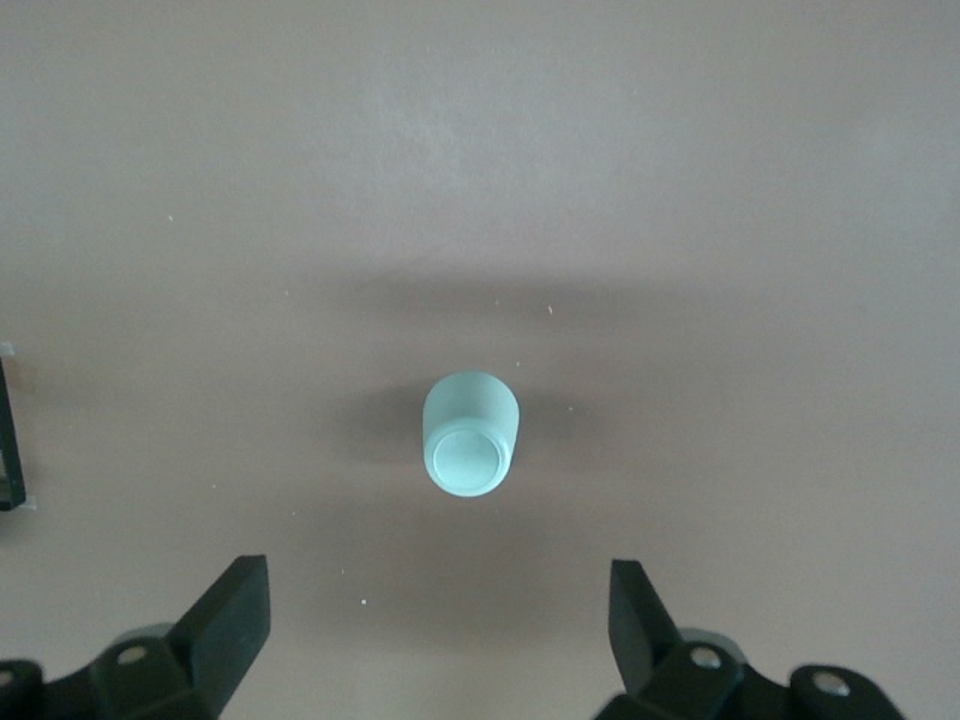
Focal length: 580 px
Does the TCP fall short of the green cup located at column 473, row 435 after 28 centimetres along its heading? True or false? false
